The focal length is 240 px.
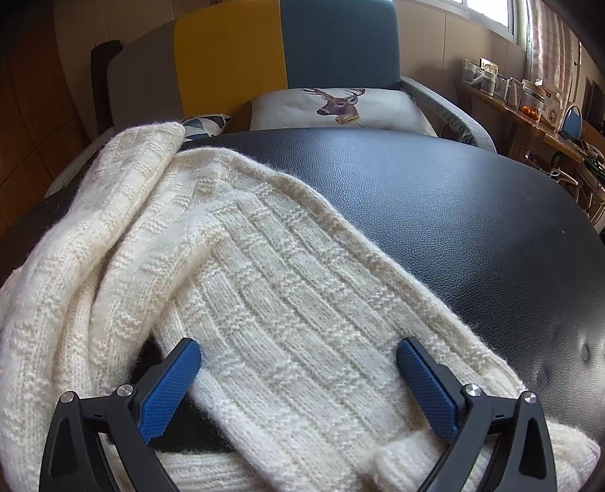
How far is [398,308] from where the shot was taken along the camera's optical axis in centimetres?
11.2

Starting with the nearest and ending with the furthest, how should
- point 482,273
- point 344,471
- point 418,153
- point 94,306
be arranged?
point 344,471, point 94,306, point 482,273, point 418,153

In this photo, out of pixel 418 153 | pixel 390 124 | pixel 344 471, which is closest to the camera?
pixel 344 471

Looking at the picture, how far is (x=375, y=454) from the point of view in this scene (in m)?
0.066

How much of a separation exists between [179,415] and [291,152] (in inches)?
9.58

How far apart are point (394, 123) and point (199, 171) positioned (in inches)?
19.89

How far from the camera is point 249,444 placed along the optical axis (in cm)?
6.9

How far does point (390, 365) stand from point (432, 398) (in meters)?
0.031

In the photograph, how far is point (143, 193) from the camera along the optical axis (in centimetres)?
15.6

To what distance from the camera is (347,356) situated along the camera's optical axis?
0.321 ft

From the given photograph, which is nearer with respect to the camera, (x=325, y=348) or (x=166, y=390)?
(x=166, y=390)

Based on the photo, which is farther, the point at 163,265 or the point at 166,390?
the point at 163,265

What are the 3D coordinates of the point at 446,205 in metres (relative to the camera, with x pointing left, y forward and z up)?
(-0.122, 0.177, 0.037)

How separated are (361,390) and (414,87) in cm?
78.1

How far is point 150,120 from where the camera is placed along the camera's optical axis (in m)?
0.695

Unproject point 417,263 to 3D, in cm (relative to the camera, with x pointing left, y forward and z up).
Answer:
(-7.3, 14.0, -1.0)

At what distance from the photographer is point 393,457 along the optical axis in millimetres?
59

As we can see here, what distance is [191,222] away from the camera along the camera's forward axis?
14.4 centimetres

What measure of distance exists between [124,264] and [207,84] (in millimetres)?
796

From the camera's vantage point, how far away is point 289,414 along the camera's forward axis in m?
0.081

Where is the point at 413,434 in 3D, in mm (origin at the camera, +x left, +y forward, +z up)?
(-48, 69, -77)

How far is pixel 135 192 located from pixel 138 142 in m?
0.068

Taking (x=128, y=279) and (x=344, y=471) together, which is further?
(x=128, y=279)
